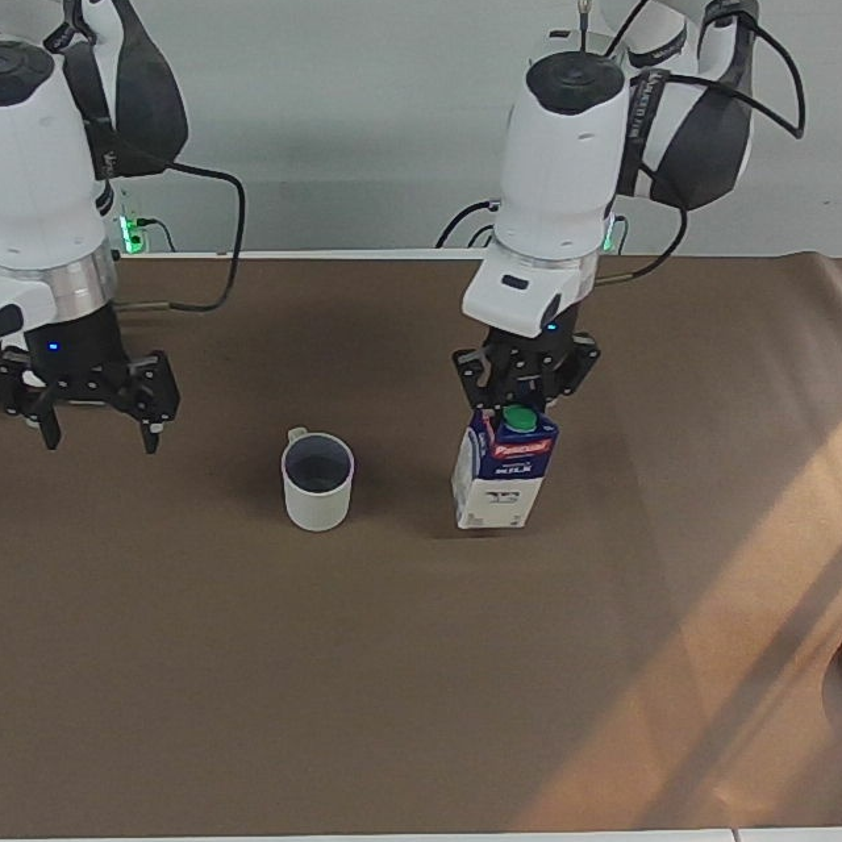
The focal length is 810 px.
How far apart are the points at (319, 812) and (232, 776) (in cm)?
9.3
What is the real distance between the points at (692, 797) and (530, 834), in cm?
16.9
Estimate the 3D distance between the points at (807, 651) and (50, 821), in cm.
82.1
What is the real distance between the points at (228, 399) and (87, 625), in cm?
34.4
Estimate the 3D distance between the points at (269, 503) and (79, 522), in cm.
22.9
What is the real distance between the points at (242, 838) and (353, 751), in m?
0.134
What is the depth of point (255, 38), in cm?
160.3
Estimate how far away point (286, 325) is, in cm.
117.1
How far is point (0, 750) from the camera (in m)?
0.821
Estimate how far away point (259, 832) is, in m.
0.784
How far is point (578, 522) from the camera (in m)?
0.990
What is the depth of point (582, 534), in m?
0.977
